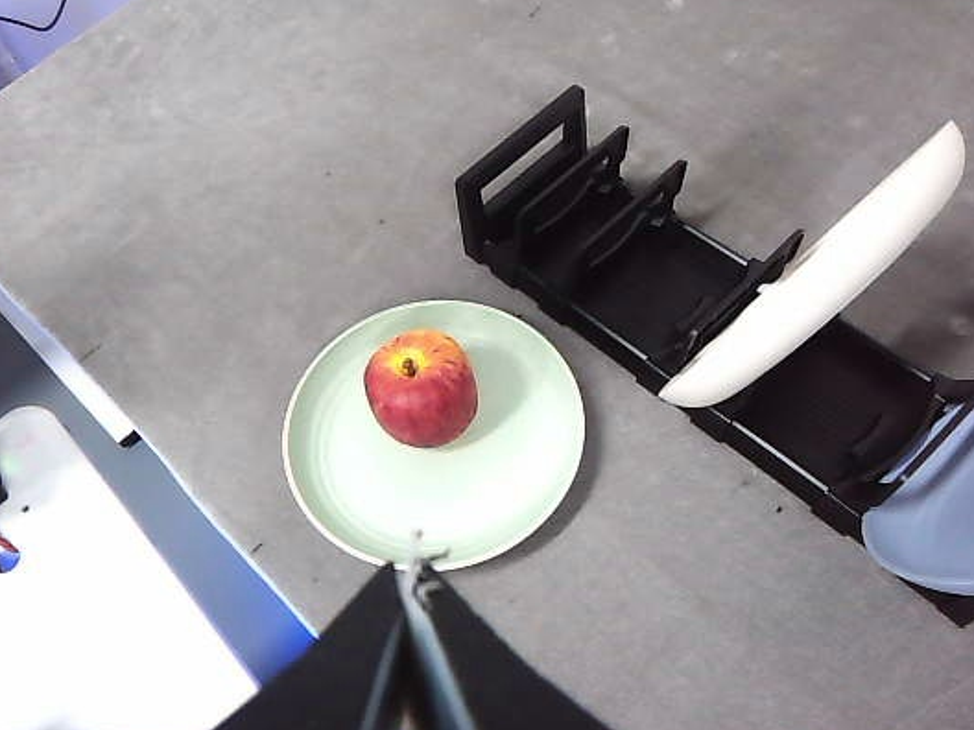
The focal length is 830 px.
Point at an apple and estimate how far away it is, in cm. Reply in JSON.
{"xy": [421, 384], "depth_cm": 50.6}
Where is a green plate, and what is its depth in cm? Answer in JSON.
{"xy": [478, 491], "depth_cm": 54.5}
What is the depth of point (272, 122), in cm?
73.8
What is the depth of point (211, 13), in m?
0.821
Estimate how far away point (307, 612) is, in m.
0.527
